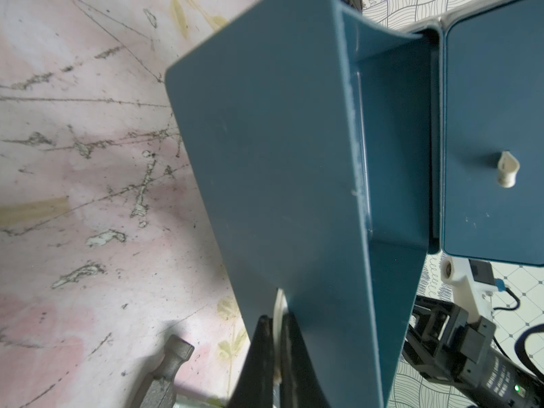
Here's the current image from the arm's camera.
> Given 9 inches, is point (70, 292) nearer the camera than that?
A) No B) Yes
B) Yes
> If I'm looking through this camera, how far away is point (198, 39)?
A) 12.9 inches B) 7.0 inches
B) 7.0 inches
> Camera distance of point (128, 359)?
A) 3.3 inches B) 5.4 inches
B) 5.4 inches
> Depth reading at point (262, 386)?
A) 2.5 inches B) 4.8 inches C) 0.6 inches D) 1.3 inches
A) 2.5 inches
